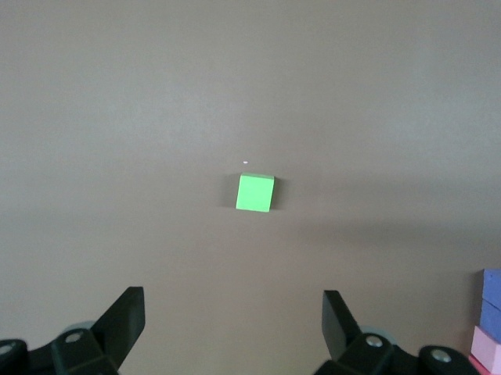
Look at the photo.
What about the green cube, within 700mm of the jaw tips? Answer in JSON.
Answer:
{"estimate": true}
